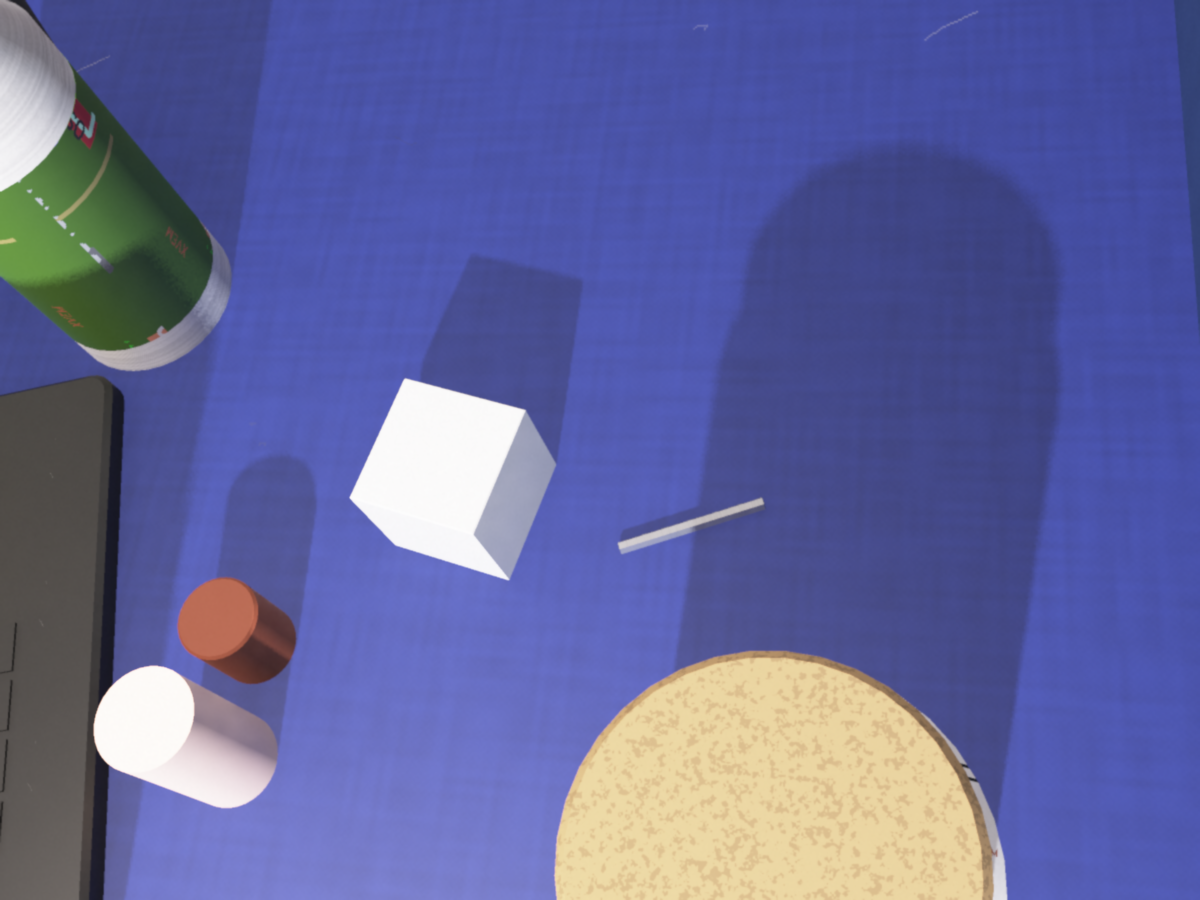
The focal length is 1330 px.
the point at [360, 390] distance from viewpoint (inches) = 17.9
depth of the point at [1077, 618] (inches) = 14.8
far object the cylinder at pixel [236, 631] vs the point at [923, 895] = cylinder at pixel [236, 631]
distant one of the point at [55, 534], the point at [200, 713] = point at [55, 534]
the block at pixel [455, 477] depth value (inches) = 15.2
the point at [1111, 193] depth value (inches) = 16.8
